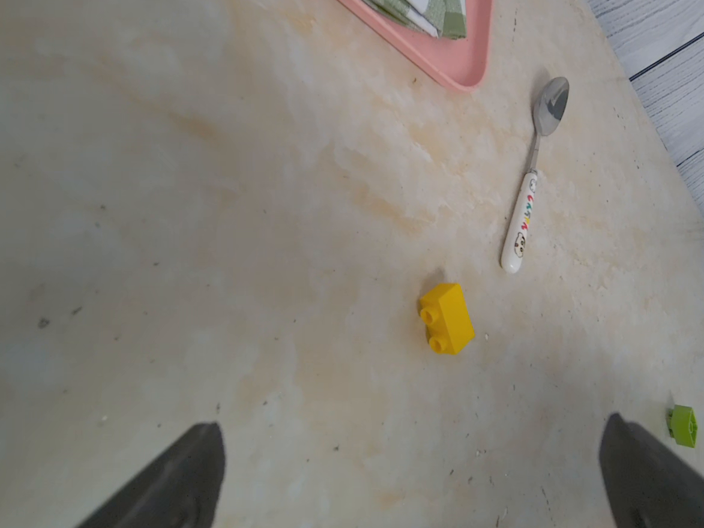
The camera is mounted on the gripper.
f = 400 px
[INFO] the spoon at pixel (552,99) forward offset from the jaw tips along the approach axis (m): 0.289
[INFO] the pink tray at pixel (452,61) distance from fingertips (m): 0.228
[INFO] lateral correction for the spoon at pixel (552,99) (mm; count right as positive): +129
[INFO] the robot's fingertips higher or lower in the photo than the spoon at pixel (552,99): lower
